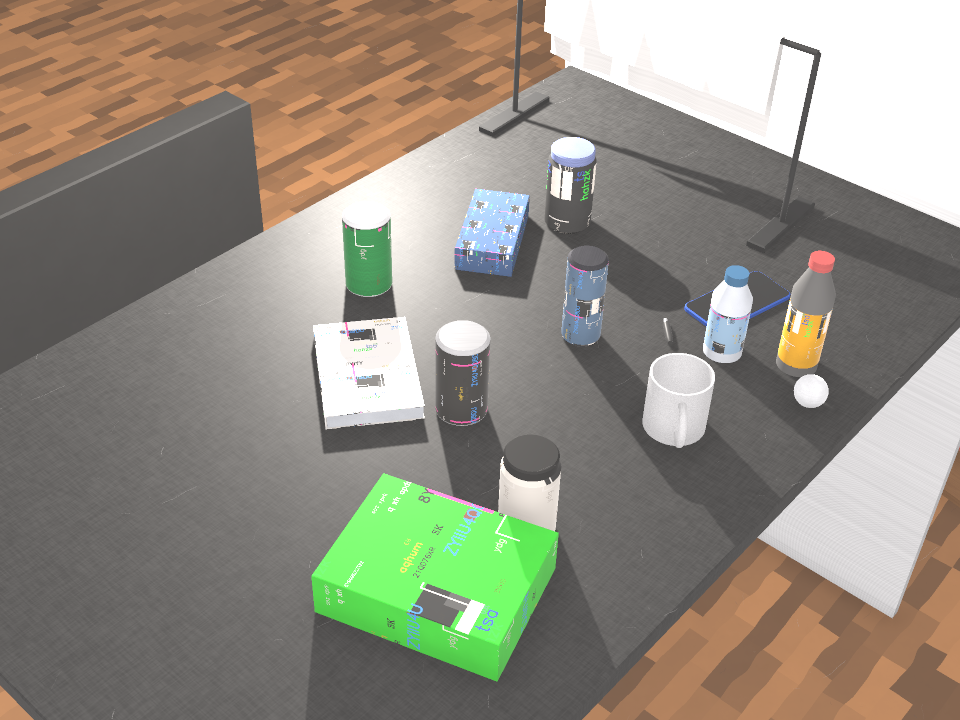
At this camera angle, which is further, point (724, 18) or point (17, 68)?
point (17, 68)

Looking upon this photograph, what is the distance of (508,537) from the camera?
4.427 ft

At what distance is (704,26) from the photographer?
181.9 centimetres

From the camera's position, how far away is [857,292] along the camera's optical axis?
179.9 cm

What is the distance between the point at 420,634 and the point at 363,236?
0.611 meters

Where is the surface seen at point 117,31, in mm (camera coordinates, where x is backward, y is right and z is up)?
(-4254, -1225, 1110)

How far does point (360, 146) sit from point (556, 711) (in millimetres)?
2690

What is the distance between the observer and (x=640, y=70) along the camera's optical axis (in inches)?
76.74

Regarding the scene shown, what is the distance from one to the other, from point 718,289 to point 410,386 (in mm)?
417

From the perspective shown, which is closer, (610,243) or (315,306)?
(315,306)

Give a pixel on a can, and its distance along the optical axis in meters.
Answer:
(367, 248), 1.705 meters

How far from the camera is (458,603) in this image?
1.280 m

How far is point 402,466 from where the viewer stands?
4.960 ft

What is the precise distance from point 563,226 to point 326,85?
2.310 metres

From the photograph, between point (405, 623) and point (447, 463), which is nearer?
point (405, 623)

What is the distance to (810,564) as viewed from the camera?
8.257 ft

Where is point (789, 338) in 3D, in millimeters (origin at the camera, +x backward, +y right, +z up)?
(-1627, 400, 28)

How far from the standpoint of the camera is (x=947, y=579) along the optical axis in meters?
2.512

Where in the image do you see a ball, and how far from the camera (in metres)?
(811, 391), 1.581 metres
